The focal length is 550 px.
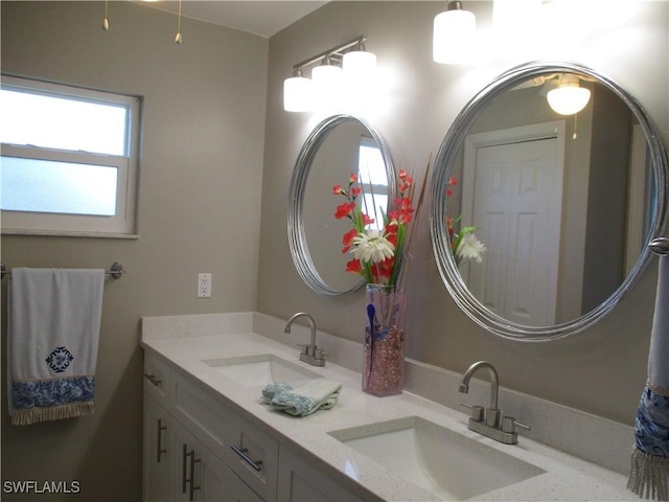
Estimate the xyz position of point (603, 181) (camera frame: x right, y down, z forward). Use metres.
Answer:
(0.62, -0.16, 1.25)

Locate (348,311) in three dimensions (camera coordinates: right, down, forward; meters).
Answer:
(0.05, 0.23, 2.10)

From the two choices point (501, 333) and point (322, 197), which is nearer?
point (501, 333)

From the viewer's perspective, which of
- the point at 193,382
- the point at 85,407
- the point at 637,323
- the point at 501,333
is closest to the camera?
the point at 637,323

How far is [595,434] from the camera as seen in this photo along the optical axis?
1.25 metres

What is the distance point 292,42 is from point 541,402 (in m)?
1.92

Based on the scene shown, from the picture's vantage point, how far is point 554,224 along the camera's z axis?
1.35m

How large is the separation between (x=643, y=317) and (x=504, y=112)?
0.64 metres

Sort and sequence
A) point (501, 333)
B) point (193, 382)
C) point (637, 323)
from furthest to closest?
point (193, 382)
point (501, 333)
point (637, 323)

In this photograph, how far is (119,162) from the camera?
2.42 metres

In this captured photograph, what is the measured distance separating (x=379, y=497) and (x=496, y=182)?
34.6 inches

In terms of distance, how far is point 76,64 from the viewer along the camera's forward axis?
2277 millimetres

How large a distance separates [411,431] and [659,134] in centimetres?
96

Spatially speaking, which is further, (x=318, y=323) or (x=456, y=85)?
(x=318, y=323)

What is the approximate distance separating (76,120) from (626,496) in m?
2.35

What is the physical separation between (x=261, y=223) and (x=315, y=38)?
0.91 metres

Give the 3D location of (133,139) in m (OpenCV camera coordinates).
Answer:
(-0.90, -0.50, 2.44)

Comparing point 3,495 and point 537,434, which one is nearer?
point 537,434

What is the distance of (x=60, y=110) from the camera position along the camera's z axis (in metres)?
2.31

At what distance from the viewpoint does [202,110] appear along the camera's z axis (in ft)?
8.46

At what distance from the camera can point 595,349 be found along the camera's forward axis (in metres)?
1.26

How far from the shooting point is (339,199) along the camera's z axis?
218 centimetres

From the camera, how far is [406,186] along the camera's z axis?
1728mm
